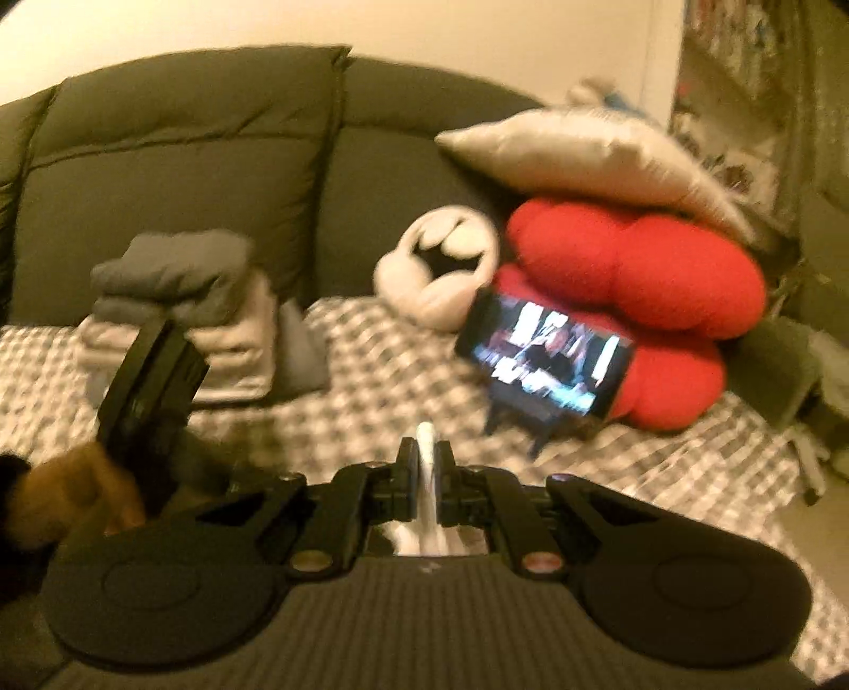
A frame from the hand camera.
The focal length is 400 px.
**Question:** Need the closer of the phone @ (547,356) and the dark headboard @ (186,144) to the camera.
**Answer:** phone

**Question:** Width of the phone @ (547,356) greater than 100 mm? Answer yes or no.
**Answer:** no

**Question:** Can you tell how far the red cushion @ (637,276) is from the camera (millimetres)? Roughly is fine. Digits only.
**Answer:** 343

